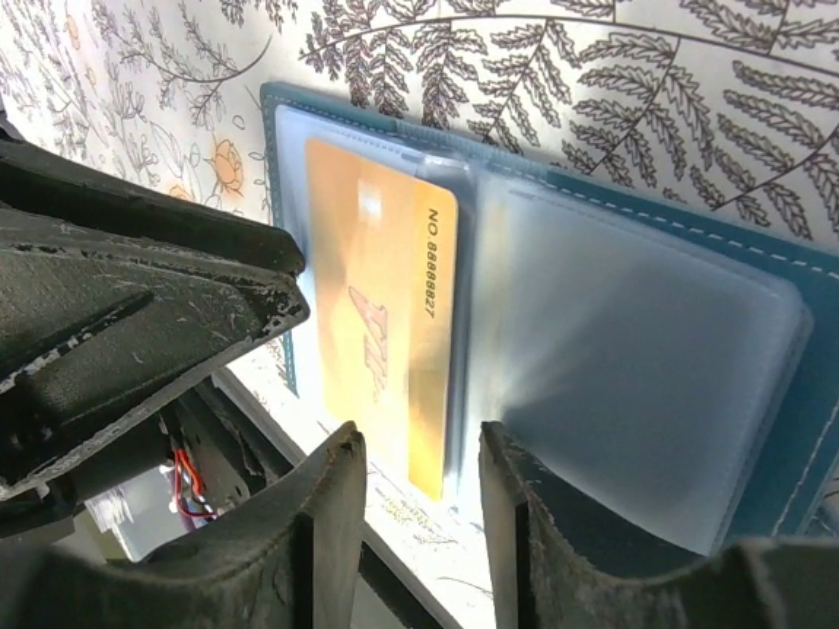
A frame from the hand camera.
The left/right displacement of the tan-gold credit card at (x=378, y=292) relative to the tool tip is 0.4 inches left.
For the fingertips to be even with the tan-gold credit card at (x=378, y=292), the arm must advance 1.2 inches.
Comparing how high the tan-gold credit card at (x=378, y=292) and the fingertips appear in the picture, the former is higher.
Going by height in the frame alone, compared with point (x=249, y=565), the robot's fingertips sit higher.
